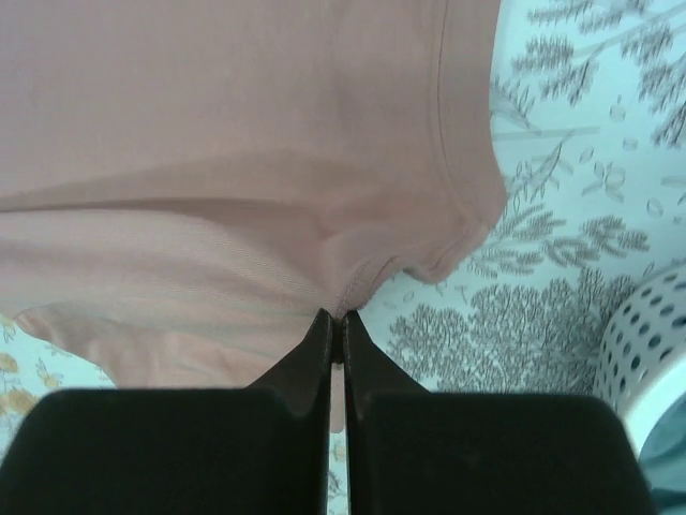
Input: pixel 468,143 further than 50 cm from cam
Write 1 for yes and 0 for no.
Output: 0
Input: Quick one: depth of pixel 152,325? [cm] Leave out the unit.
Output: 25.7
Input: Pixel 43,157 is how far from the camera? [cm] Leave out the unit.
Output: 24.6
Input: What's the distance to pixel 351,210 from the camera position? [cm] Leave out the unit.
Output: 22.1
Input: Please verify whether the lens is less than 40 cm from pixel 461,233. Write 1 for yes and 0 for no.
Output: 1
